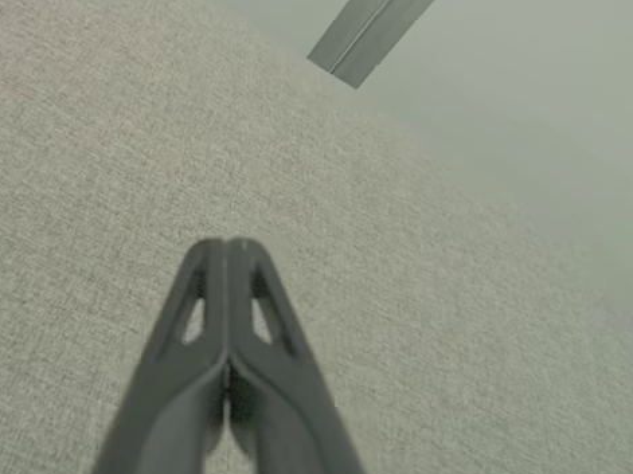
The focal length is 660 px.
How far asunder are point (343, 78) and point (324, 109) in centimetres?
39.9

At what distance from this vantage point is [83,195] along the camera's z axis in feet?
0.74

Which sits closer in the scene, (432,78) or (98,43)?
(98,43)

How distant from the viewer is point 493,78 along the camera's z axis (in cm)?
77.4

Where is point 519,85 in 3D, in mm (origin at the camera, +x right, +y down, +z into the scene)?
(225, -172, 779)

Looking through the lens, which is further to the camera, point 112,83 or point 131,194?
point 112,83

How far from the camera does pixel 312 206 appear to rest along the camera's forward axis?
307mm

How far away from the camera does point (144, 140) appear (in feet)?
0.86

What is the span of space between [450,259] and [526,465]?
10.8cm

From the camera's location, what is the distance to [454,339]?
0.31 m

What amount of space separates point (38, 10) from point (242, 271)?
9.66 inches

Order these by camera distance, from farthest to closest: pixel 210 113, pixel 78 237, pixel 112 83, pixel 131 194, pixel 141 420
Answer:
pixel 210 113
pixel 112 83
pixel 131 194
pixel 78 237
pixel 141 420

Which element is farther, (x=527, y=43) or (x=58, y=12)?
(x=527, y=43)

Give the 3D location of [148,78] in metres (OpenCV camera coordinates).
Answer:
(-0.078, -0.075, 0.296)

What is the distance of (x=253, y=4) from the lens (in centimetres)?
72.3

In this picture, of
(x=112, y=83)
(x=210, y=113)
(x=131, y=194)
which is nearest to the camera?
(x=131, y=194)

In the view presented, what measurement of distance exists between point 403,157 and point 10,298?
0.28 metres

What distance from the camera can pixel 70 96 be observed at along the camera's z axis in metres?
0.25

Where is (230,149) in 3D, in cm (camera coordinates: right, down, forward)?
(-3.9, -4.0, 29.7)

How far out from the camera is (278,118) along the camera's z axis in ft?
1.13

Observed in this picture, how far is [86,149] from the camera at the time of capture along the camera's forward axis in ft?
0.79

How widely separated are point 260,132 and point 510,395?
0.17m

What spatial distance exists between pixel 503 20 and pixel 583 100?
5.45 inches
